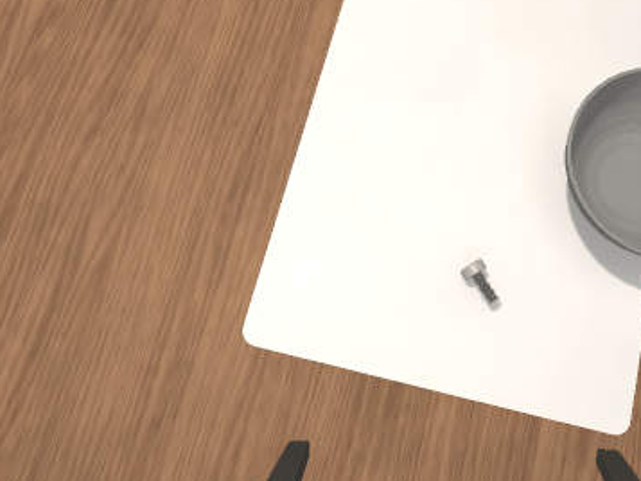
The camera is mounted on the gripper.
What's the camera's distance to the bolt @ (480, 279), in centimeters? 36.5 centimeters
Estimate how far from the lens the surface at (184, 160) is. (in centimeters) 42.5 centimeters
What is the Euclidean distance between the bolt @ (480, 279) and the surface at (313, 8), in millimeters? 268 millimeters
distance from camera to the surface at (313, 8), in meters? 0.448 meters
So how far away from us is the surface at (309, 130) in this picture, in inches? 16.6 inches
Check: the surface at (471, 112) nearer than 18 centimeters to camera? no
